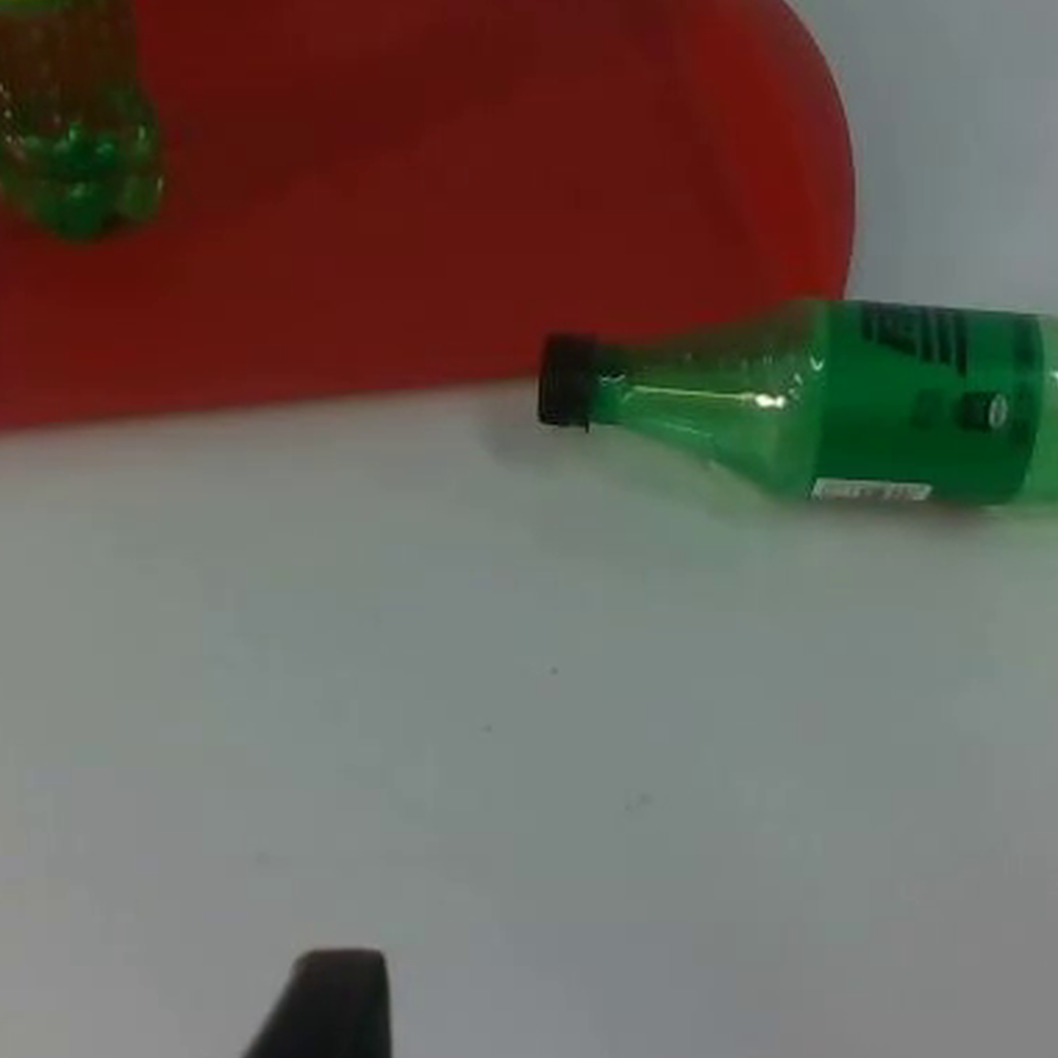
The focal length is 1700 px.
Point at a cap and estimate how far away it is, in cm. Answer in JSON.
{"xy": [570, 359], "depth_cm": 51.6}
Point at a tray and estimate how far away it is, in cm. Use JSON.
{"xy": [459, 151], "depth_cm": 64.2}
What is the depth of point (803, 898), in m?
0.441
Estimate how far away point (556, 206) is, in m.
0.619
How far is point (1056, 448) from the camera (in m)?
0.493
